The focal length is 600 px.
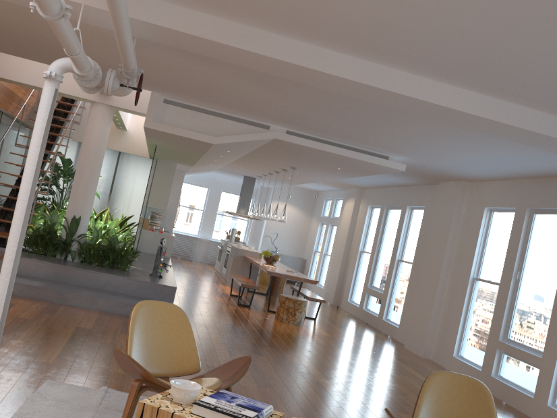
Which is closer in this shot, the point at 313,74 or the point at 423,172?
the point at 313,74

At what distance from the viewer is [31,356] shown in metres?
4.75

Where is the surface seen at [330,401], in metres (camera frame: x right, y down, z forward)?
(0.47, 1.73, 5.34)

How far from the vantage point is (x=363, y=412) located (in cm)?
522

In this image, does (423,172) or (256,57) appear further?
(423,172)

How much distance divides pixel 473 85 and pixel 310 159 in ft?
14.7

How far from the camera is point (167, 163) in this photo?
12.1 meters

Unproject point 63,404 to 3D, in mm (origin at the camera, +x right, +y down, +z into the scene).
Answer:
(-1378, 1257, 3832)

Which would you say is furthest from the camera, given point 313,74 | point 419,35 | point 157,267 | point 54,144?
point 54,144

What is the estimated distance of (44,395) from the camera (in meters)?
3.94

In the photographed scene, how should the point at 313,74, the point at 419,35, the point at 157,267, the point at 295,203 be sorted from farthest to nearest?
1. the point at 295,203
2. the point at 157,267
3. the point at 313,74
4. the point at 419,35

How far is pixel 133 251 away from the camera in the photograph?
879 cm

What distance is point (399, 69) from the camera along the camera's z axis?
180 inches

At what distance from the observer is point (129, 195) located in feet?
41.3

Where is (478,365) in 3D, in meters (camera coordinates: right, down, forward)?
(2.60, 2.03, 7.73)

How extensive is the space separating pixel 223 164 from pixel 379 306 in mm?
4423

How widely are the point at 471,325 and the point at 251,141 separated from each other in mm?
3894

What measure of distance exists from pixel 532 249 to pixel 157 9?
529 cm

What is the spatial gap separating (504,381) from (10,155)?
8688 mm

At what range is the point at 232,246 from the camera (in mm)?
13138

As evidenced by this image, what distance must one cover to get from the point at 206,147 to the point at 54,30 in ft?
15.6

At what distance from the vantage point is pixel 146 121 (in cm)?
729
